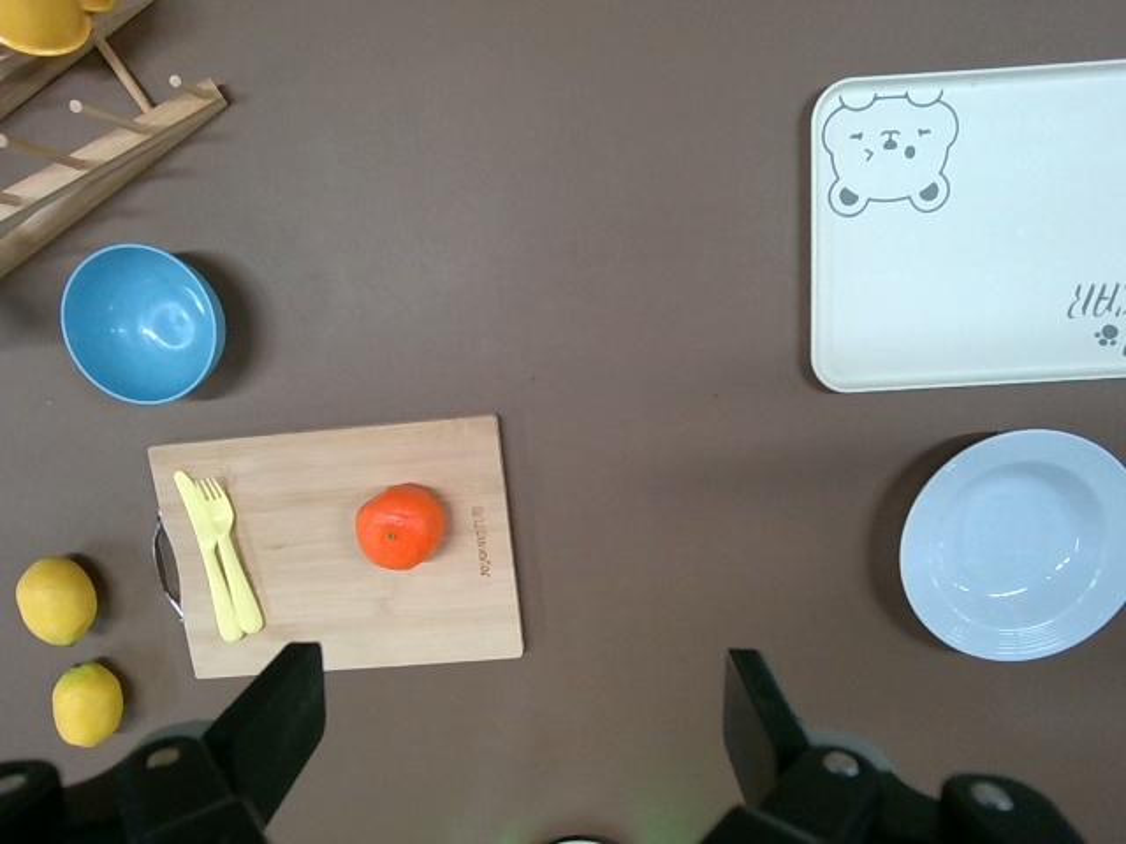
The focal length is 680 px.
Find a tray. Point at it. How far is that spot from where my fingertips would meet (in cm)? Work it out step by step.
Where the fingertips would meet: at (525, 687), depth ≈ 16.4 cm
Tray: at (972, 185), depth ≈ 58.6 cm
Ahead = object depth − fingertip depth = 58.6 − 16.4 = 42.2 cm
Right of the fingertips ≈ 36.1 cm
Down from the fingertips ≈ -27.4 cm
Total distance = √(ahead² + right² + down²) = √(42.2² + 36.1² + (-27.4)²) = 61.9 cm
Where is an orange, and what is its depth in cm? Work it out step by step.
Position in the image: (400, 526)
Edge pixels: (365, 551), (439, 502)
Size in pixels = √((439 − 365)² + (551 − 502)²) = 89 px
Physical size ≈ 7.6 cm
Depth = focal length × physical size ÷ size in pixels = 680 × 7.6 ÷ 89 = 58.1 cm
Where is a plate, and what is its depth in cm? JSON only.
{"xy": [1014, 535], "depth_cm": 63.6}
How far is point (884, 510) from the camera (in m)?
0.64
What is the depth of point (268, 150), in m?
0.60
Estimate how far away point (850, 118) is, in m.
0.58
